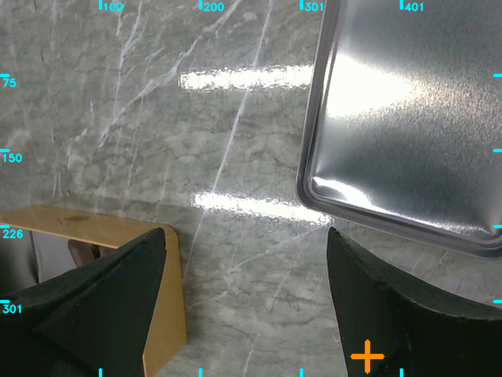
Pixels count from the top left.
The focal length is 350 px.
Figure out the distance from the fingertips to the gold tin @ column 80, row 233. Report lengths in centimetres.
It measures 17.2 cm.
